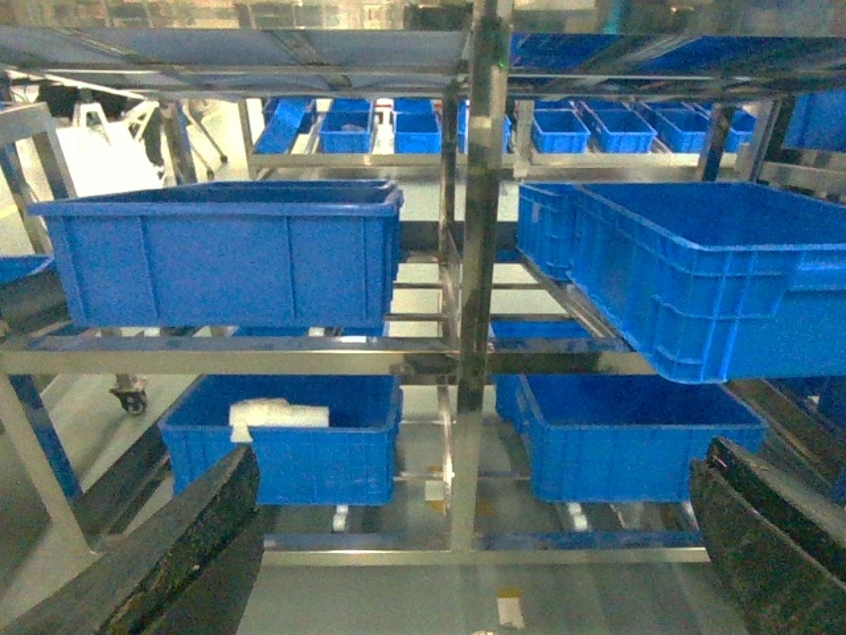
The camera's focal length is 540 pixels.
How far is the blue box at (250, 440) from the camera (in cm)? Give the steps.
True span ≈ 41.3 cm
Opposite edges: (164, 440), (394, 440)
Apparent span = 394 - 164 = 230 px
Depth = focal length * true span / apparent span = 540 * 41.3 / 230 = 97.0 cm
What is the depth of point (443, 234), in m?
1.338
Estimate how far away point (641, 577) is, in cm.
119.3
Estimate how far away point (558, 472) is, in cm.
100.4
